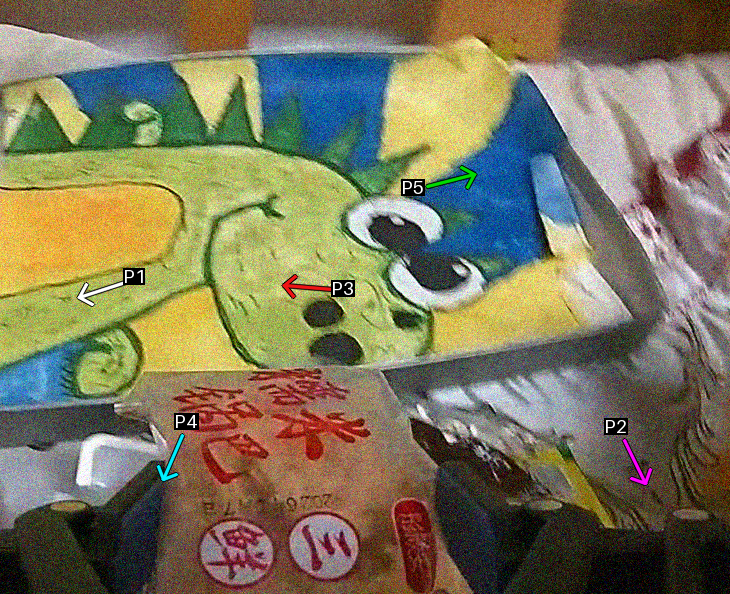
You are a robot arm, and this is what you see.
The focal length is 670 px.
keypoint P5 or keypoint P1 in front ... Keypoint P1
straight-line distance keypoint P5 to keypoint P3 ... 15.3 cm
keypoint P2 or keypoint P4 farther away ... Keypoint P2
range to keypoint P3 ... 33.8 cm
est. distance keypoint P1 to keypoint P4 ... 21.2 cm
